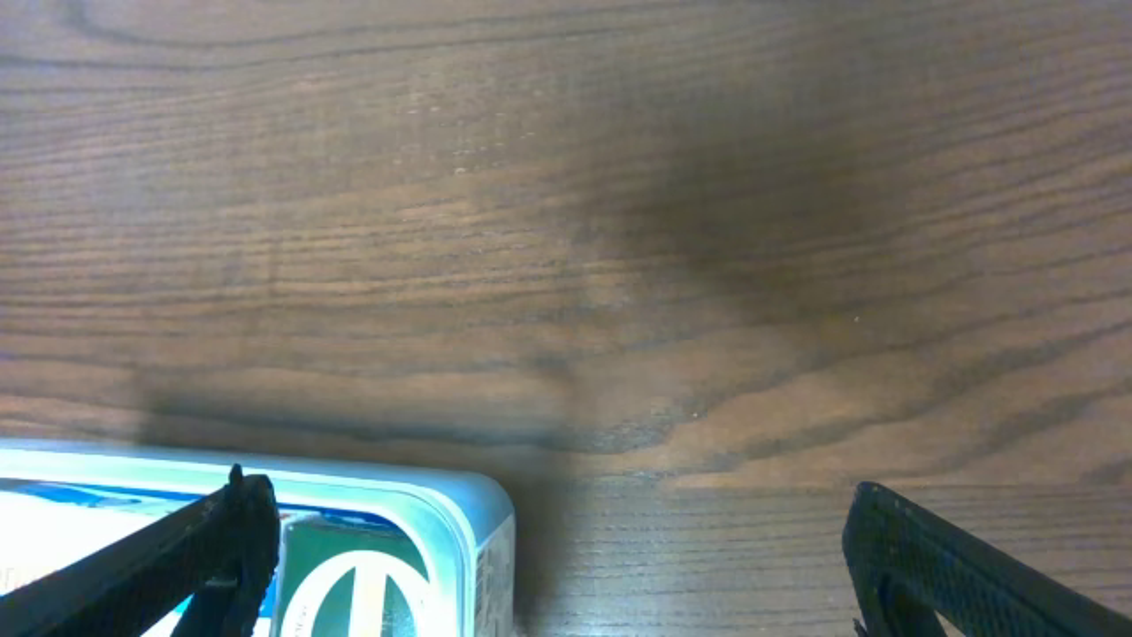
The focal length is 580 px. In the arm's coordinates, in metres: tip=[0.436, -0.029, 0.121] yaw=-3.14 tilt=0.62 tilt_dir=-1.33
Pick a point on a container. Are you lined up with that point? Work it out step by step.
Container: at (398, 533)
Where the gripper would land if it went straight down: (618, 464)
Offset right in the picture ≈ -0.064 m
Offset up in the picture ≈ -0.018 m
Picture right, in the arm's axes = (cos(yaw), sin(yaw)) = (cos(-3.14), sin(-3.14)) = (-1.000, -0.002)
Picture up, in the arm's axes = (-sin(yaw), cos(yaw)) = (0.002, -1.000)
Move = offset right * picture right + offset up * picture up = -0.064 * (-1.000, -0.002) + (-0.018) * (0.002, -1.000) = (0.064, 0.018) m
Goal = tip + move = (0.436, -0.029) + (0.064, 0.018) = (0.500, -0.011) m
Distance to move = sqrt(0.064^2 + 0.018^2) = 0.066 m
Lined up (within 0.02 m)? 0.066 >= 0.02, so no
